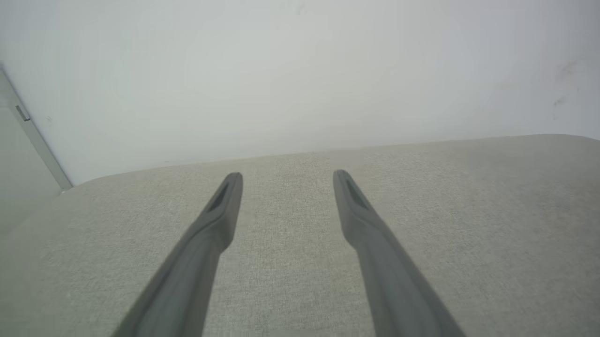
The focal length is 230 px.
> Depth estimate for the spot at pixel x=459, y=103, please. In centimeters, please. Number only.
59.1
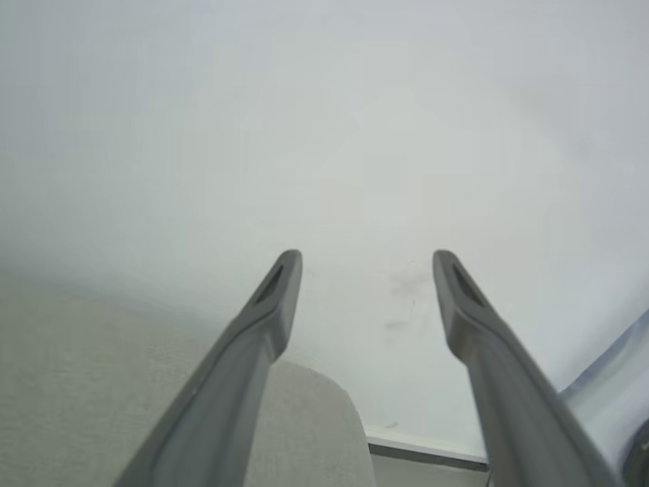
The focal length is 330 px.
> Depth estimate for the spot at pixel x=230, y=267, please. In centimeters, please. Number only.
53.8
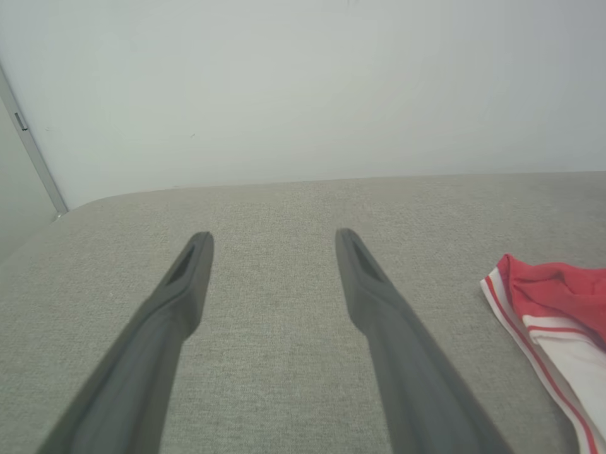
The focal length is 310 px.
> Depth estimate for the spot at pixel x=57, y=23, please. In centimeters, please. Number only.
50.8
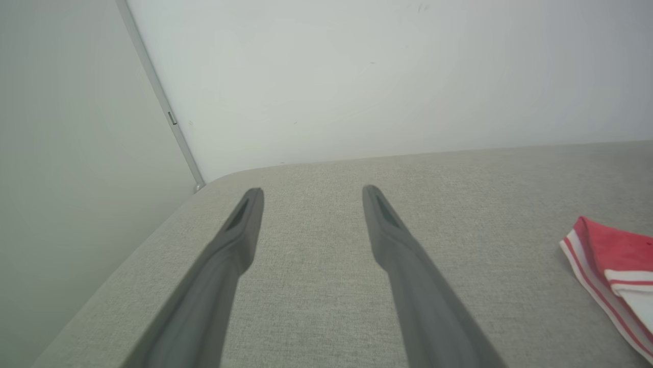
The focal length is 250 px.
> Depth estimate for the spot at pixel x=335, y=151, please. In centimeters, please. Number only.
68.9
